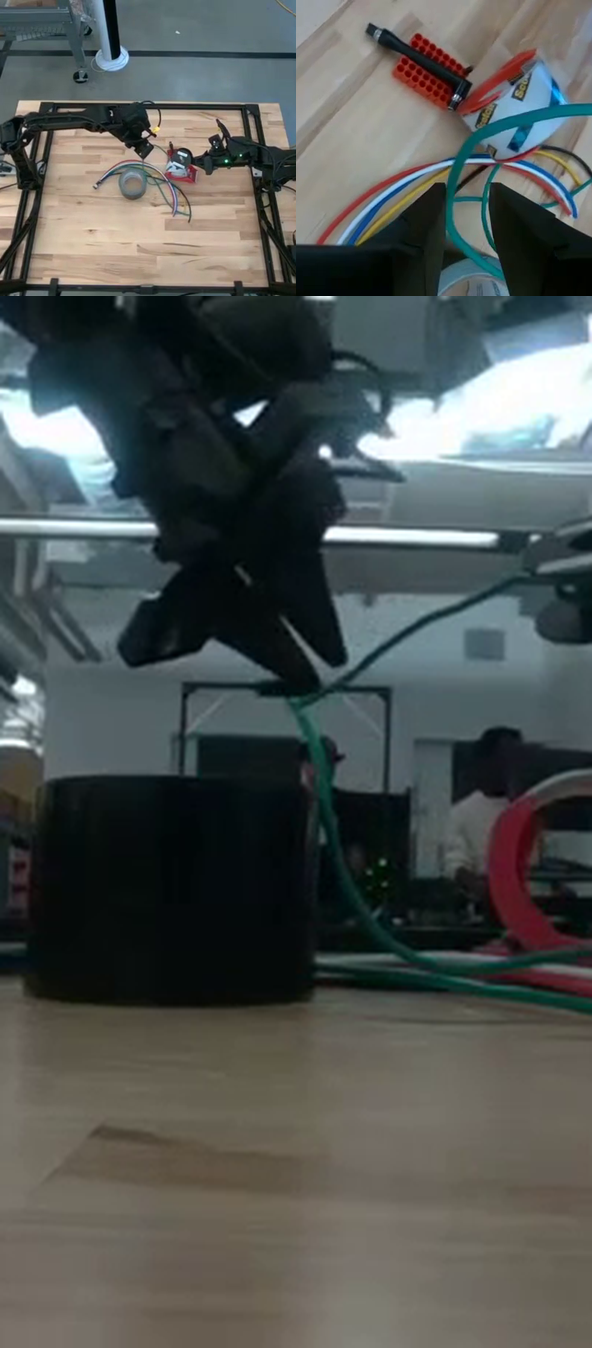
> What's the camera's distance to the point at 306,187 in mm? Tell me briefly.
The point at 306,187 lies at roughly 212mm from the camera.
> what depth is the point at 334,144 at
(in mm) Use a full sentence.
The image puts the point at 334,144 at a depth of 223mm.
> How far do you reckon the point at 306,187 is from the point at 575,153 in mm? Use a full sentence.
Taking depth into account, the point at 306,187 and the point at 575,153 are 313mm apart.
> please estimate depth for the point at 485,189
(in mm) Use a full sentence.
The camera sees the point at 485,189 at a depth of 281mm.
